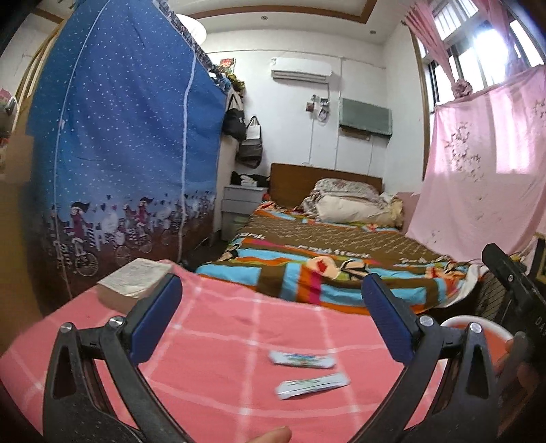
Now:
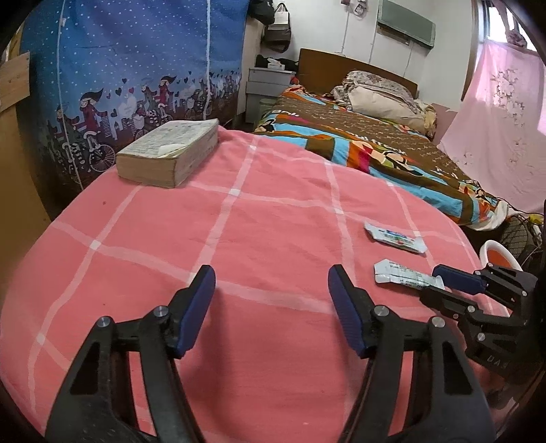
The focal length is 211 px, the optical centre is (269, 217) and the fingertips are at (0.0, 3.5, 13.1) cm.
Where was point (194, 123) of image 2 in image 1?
[155, 265]
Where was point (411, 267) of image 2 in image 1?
[311, 381]
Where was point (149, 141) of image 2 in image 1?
[120, 278]
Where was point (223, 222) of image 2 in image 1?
[165, 347]
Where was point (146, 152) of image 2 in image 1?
[117, 288]
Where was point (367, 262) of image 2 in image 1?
[265, 380]
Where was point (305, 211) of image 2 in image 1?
[224, 343]
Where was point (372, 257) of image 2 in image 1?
[271, 376]
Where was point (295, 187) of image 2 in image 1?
[221, 325]
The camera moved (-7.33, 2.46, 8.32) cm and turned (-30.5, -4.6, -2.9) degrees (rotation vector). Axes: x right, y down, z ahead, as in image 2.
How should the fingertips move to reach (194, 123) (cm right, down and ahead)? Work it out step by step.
In image 1: (155, 265)
Lens distortion: too large to triangulate
Depth by eye ~ 26.5 cm
Right of the camera ~ -10.7 cm
Down from the camera ~ -13.4 cm
From the fingertips = (right, down, depth) - fingertips = (-10.7, -13.4, 26.5) - (0.0, 3.5, 13.1) = (-10.7, -16.9, 13.4) cm
If I closed now, would that point be between the fingertips? no
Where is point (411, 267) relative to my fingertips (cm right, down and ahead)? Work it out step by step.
In image 1: (311, 381)
Lens distortion: too large to triangulate
Depth by eye ~ 15.6 cm
Right of the camera ~ 13.0 cm
Down from the camera ~ 4.6 cm
From the fingertips = (right, down, depth) - fingertips = (13.0, 4.6, 15.6) - (0.0, 3.5, 13.1) = (13.0, 1.1, 2.5) cm
If I closed now, would that point be between the fingertips? no
